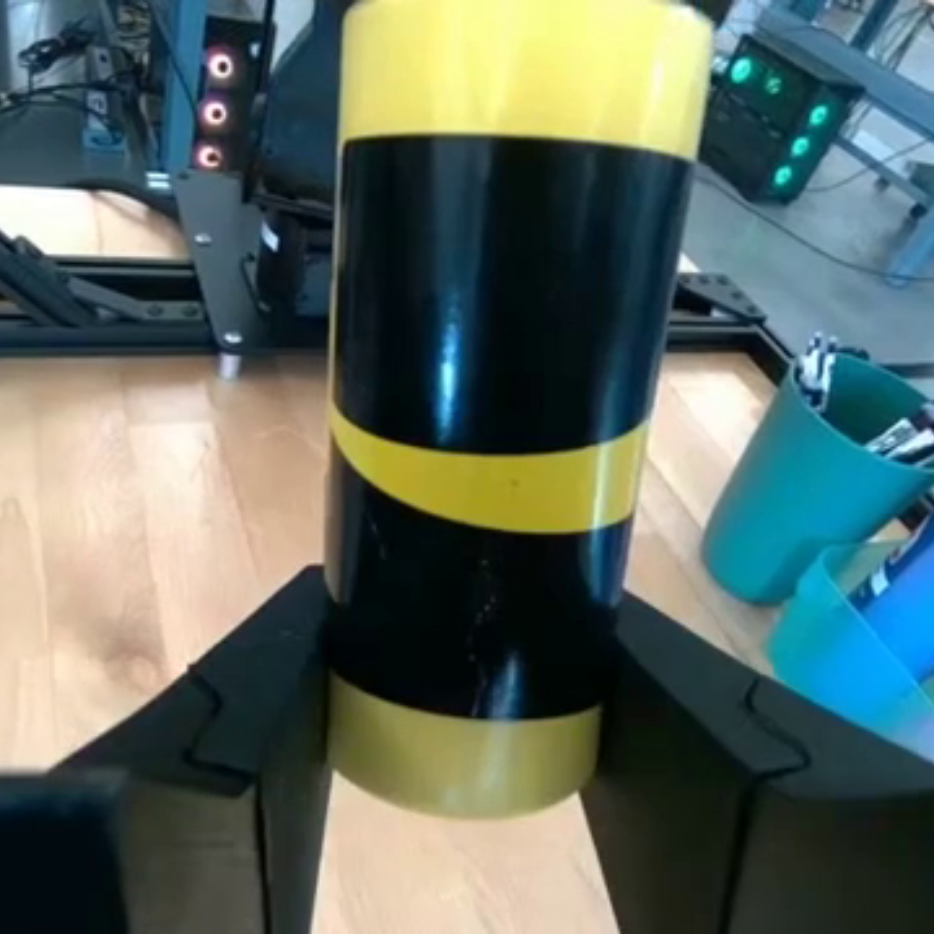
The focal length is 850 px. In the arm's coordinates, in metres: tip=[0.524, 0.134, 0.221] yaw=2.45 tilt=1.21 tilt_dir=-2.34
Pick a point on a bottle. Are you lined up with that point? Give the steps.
Bottle: at (507, 390)
Where the gripper would land, going straight down: (456, 605)
Gap right in the image ~ -0.007 m, after correcting for the viewing angle (in raw pixels, the point is right of the landing spot)
Gap up in the image ~ -0.010 m, after correcting for the viewing angle (in raw pixels, the point is above the landing spot)
Image right, in the arm's axes = (cos(yaw), sin(yaw)) = (cos(2.45), sin(2.45)) = (-0.770, 0.638)
Image up, in the arm's axes = (-sin(yaw), cos(yaw)) = (-0.638, -0.770)
Move = gap right * image right + gap up * image up = -0.007 * (-0.770, 0.638) + (-0.010) * (-0.638, -0.770) = (0.012, 0.003) m
Target = tip + move = (0.524, 0.134) + (0.012, 0.003) = (0.536, 0.137) m
Length of the move = sqrt(0.012**2 + 0.003**2) = 0.012 m
Lined up (within 0.02 m)? 0.012 < 0.02, so yes
